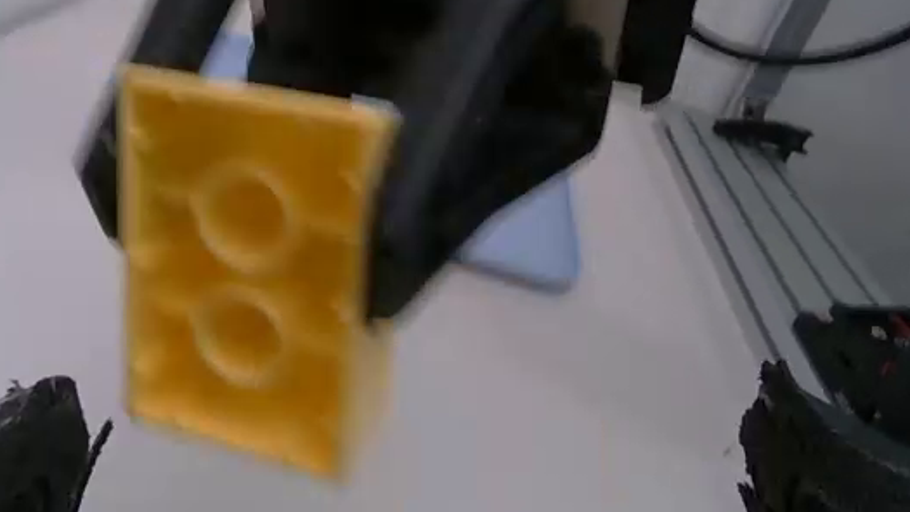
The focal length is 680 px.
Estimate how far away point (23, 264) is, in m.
0.38
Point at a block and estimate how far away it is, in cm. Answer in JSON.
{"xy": [257, 356], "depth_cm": 7.7}
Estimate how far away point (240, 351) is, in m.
0.08
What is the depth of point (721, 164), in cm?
72.8
